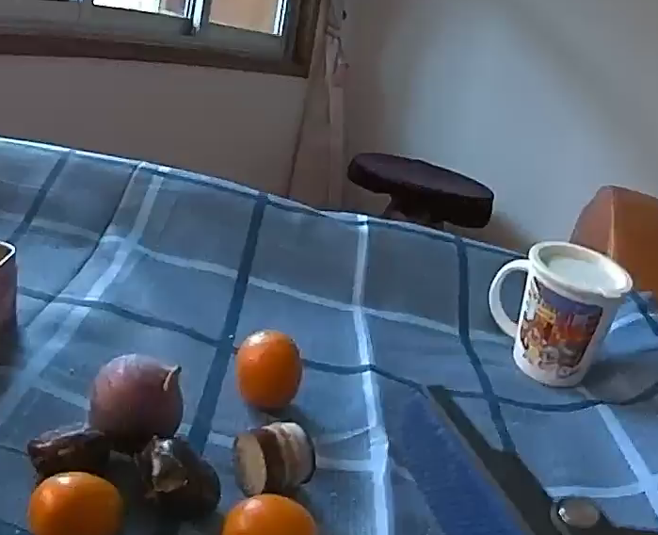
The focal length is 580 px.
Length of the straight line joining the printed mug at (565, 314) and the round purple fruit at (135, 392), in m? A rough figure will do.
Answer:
about 0.3 m
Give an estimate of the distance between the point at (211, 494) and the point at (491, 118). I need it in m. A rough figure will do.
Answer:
about 2.5 m
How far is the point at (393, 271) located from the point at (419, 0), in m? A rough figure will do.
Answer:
about 2.4 m
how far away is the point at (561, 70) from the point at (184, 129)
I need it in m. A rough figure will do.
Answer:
about 1.7 m
